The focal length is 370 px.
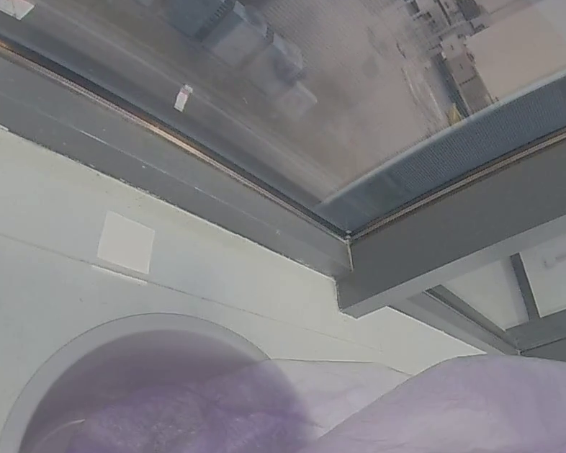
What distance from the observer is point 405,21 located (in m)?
0.46

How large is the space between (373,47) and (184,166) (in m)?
0.32

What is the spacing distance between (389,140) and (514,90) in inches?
8.57

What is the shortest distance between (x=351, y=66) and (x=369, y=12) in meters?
0.08

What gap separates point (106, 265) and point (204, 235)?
0.587ft

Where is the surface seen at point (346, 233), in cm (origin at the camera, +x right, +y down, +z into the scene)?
(13.4, 1.3, 80.7)

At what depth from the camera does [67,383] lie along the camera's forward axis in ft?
0.65

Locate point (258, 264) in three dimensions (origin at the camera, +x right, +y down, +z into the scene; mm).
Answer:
(-45, 68, 704)

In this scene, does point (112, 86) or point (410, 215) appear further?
point (410, 215)

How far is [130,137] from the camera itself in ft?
1.79

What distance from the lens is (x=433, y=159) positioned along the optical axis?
0.65 metres

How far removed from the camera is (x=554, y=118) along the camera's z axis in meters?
0.55

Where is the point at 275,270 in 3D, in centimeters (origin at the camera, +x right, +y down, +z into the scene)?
(-1.5, 8.1, 72.4)

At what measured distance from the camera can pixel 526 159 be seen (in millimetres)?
590

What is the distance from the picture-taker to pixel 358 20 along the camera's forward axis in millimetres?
465

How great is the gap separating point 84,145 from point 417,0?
0.46m

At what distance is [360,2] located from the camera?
446 millimetres

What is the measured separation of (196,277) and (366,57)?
1.323 feet

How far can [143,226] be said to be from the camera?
583mm
